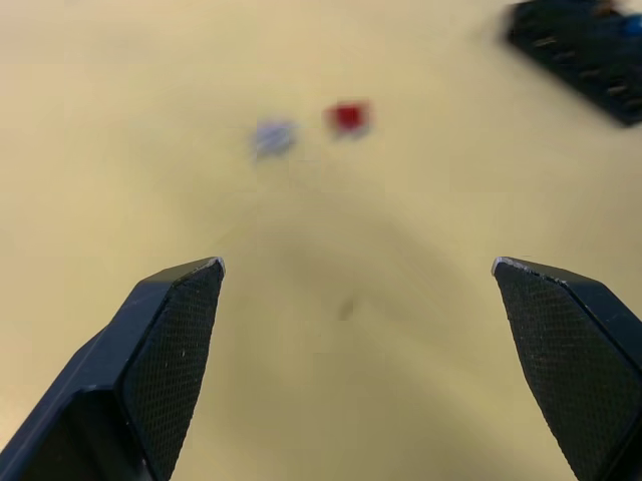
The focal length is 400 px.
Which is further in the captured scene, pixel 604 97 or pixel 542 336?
pixel 604 97

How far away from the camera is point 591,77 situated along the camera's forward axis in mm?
225

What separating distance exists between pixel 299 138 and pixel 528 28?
15.9cm

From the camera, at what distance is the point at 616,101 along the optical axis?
21.8 cm

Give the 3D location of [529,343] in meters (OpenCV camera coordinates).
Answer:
(0.046, 0.023, 0.087)

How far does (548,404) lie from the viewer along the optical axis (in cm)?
8.0

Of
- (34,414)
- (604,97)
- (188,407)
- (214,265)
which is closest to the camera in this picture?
(34,414)

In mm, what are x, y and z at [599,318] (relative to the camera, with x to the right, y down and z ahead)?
(48, 14, 68)

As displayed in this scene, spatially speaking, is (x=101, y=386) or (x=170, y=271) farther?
(x=170, y=271)

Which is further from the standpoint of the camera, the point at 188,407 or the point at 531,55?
the point at 531,55

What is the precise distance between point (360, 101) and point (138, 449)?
0.178 meters

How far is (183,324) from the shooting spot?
7.5cm

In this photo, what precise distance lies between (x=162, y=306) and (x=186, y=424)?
2.5cm

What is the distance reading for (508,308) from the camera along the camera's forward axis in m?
0.098

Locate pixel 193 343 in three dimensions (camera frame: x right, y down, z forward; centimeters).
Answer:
(-2.6, 2.1, 8.0)

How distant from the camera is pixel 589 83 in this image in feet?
0.744

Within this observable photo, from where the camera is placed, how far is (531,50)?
0.236 m

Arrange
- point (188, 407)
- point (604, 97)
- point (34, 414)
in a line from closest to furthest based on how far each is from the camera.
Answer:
point (34, 414) → point (188, 407) → point (604, 97)

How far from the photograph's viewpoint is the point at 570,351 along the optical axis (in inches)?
2.85

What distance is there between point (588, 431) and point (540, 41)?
9.26 inches

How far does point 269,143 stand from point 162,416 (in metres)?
0.137

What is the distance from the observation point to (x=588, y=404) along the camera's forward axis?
0.220 feet

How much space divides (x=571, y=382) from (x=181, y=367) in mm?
72
